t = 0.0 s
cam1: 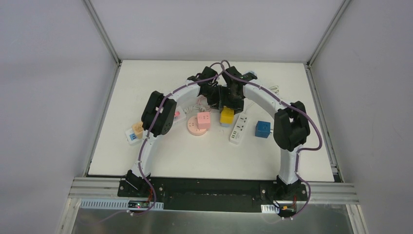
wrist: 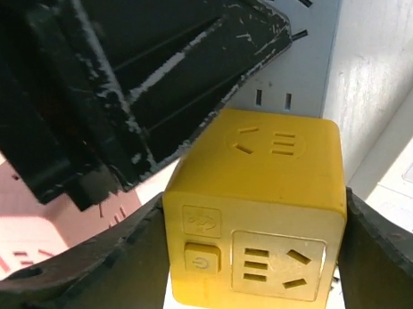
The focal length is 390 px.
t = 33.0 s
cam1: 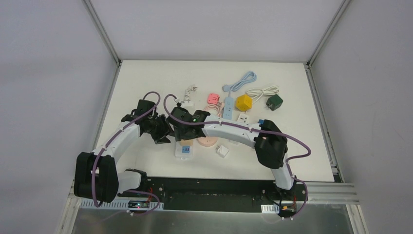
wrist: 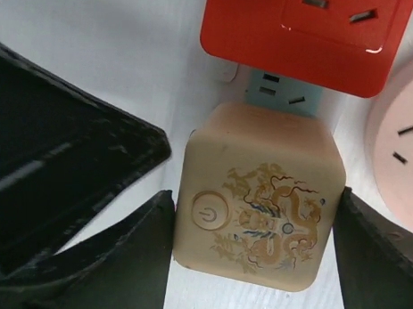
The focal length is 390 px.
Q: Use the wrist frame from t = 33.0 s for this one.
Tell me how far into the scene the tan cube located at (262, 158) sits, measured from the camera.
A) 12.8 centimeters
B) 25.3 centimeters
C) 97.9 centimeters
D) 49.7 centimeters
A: A
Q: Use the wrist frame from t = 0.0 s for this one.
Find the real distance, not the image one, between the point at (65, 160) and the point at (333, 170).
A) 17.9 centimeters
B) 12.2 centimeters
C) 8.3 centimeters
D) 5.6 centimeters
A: C
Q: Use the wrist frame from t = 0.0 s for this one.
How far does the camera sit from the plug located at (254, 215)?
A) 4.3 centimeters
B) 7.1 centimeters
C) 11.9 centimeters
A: C
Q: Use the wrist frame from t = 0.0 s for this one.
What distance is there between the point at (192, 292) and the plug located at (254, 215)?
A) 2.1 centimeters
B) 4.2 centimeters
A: B
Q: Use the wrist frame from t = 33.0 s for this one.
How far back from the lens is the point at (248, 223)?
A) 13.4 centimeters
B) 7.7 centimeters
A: A
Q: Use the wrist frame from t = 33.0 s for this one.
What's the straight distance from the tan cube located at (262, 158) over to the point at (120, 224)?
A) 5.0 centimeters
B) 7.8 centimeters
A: A
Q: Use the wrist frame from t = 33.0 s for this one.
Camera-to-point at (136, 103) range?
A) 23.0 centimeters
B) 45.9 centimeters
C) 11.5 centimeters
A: A
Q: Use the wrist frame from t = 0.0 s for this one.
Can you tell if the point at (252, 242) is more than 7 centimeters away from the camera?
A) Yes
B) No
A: A
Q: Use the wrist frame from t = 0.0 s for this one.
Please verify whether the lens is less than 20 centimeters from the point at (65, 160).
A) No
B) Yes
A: B
